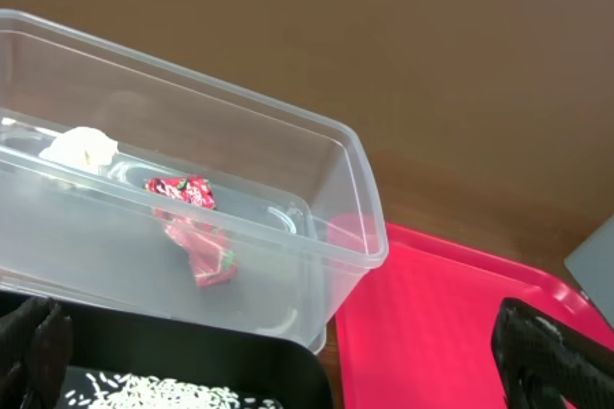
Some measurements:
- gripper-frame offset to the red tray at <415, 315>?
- right 11.3 centimeters, down 20.7 centimeters, forward 20.9 centimeters
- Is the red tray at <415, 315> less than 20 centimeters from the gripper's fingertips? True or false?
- false
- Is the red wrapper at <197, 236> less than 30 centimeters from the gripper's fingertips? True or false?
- true
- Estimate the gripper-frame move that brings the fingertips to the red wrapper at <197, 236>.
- left 4.5 centimeters, down 6.7 centimeters, forward 12.6 centimeters
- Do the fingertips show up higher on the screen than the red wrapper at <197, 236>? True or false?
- false
